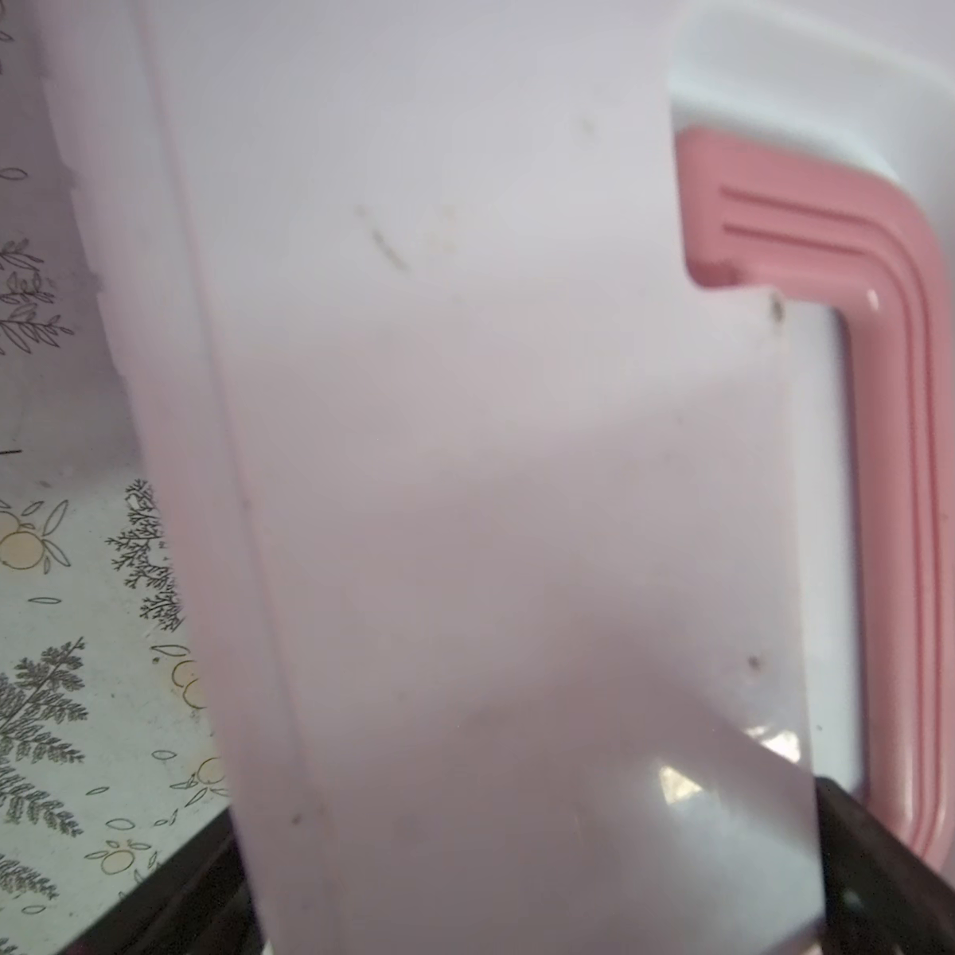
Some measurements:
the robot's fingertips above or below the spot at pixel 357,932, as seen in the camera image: Above
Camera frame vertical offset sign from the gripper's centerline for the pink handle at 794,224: Up
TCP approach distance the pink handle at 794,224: 1.6 centimeters
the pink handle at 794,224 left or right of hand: Right
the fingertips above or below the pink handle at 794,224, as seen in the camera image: Below
